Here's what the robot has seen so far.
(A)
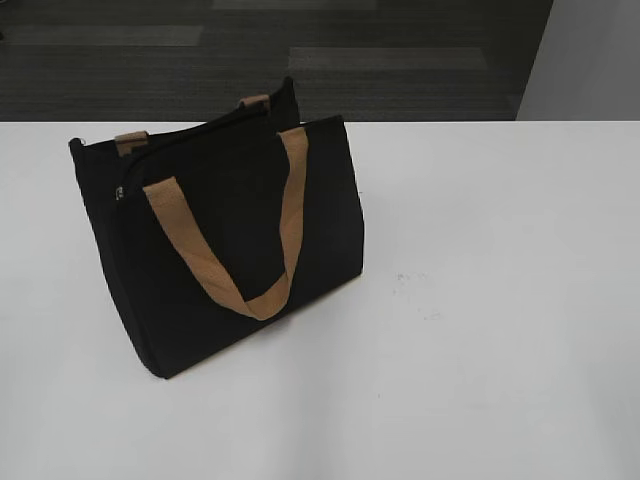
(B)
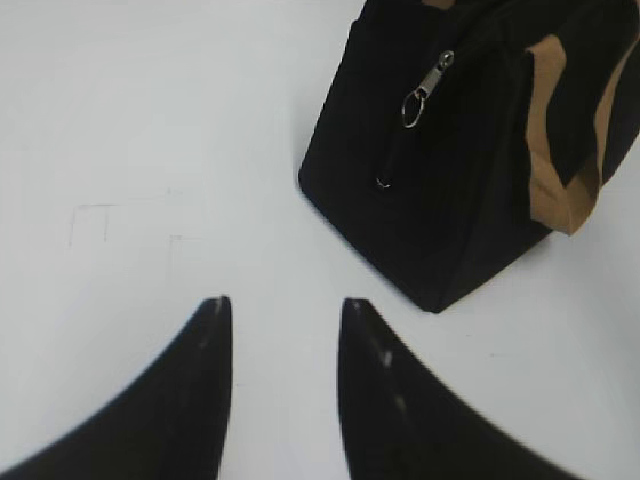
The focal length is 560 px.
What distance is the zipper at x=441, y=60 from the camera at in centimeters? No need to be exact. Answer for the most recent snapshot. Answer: Roughly 29 cm from the viewpoint.
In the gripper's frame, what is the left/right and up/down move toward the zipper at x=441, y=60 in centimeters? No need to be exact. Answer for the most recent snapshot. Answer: Move 8 cm right and 3 cm up.
